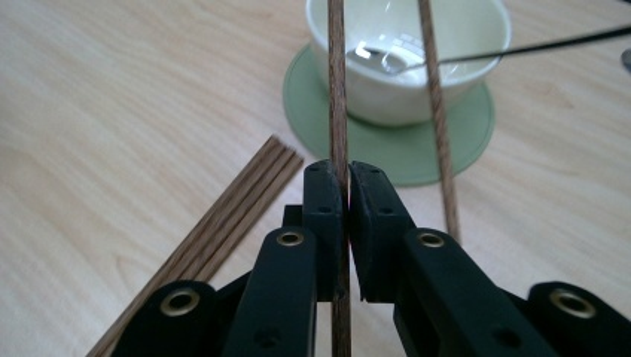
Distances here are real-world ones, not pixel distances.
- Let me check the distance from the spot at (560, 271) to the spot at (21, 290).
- 0.31 m
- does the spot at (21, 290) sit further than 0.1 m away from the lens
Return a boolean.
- true
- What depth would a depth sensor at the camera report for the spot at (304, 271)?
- 0.06 m
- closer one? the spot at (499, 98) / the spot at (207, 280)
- the spot at (207, 280)
